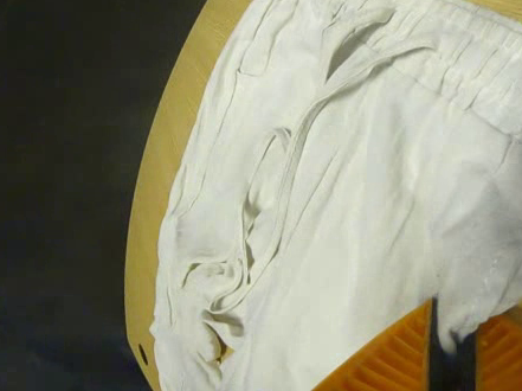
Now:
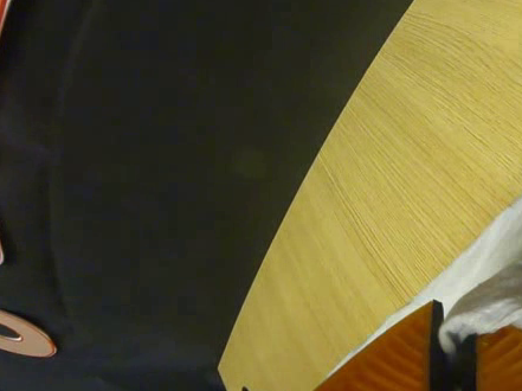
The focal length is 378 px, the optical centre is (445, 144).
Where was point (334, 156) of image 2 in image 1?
[167, 97]
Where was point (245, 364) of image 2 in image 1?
[134, 312]
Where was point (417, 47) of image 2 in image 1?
[216, 4]
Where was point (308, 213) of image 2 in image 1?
[153, 146]
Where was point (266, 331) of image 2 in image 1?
[137, 265]
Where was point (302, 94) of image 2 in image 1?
[144, 50]
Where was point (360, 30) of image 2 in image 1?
out of view
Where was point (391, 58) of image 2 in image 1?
[203, 17]
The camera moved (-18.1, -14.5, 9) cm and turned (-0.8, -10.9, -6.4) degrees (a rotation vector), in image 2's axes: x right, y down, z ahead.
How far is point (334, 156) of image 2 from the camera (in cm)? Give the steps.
In image 1: (167, 97)
Lens distortion: too large to triangulate
Depth ~ 43.2 cm
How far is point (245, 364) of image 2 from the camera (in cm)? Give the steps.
In image 1: (134, 312)
Lens distortion: too large to triangulate
Depth ~ 49.4 cm
